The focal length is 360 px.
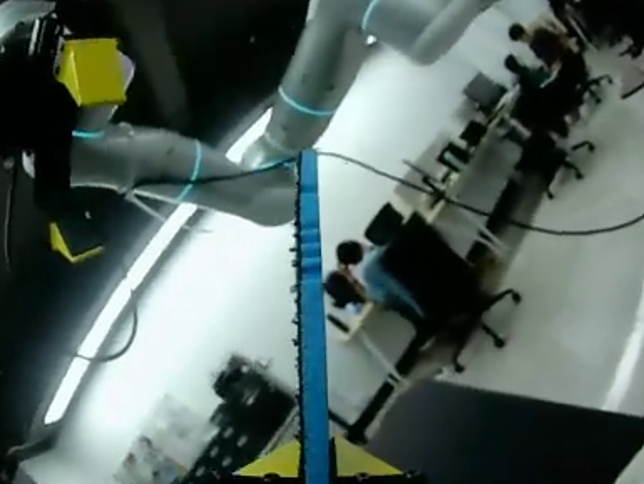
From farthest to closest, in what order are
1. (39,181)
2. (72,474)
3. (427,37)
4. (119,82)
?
(72,474) > (427,37) > (39,181) > (119,82)

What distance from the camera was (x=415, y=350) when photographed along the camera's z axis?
9.909 feet

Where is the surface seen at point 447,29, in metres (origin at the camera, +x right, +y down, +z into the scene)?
(0.135, -0.244, 0.326)

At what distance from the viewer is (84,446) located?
8.633ft

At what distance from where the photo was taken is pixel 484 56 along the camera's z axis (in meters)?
3.979

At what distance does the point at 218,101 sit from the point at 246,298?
6.552 feet

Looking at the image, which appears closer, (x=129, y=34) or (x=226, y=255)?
(x=129, y=34)

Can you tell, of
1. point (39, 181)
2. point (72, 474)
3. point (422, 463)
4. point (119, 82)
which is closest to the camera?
point (119, 82)

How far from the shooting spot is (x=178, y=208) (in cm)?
277.8

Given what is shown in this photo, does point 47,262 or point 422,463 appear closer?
point 422,463

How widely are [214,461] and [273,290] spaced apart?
1584 millimetres

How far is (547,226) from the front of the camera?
2.376m

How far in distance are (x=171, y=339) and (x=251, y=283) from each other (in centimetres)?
92.7

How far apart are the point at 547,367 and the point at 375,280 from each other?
1.255 metres

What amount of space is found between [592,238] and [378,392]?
2.237 meters

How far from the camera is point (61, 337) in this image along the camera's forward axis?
9.140 feet

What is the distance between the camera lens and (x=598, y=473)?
0.206m

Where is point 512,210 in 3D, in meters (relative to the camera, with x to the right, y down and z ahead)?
(2.020, -0.412, 3.389)

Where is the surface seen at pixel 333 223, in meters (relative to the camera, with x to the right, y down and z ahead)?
(0.111, -0.176, 3.361)

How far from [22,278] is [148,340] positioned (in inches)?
54.31

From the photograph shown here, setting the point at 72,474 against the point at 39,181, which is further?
the point at 72,474

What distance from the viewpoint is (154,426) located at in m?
2.729

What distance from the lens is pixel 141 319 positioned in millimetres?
3027
